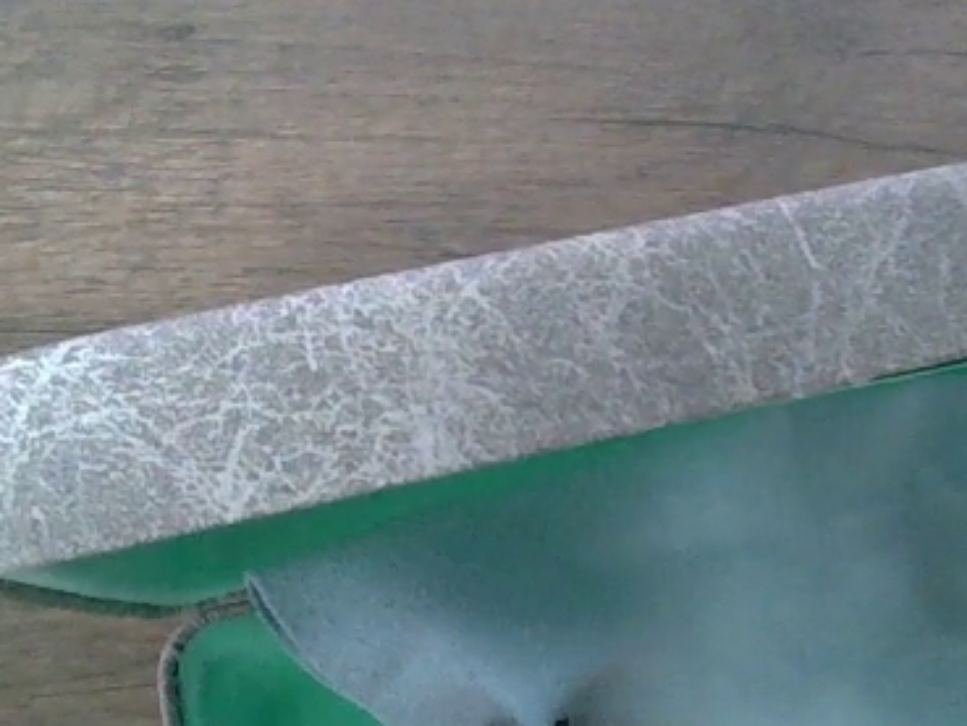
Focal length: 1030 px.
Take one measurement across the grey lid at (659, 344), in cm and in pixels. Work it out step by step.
Physical size ≈ 1.6 cm
Opposite edges: (633, 226), (677, 420)
Apparent size = √((677 - 633)² + (420 - 226)²) = 199 px
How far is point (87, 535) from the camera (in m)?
0.07
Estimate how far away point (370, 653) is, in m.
0.11
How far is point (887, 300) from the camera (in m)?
0.08
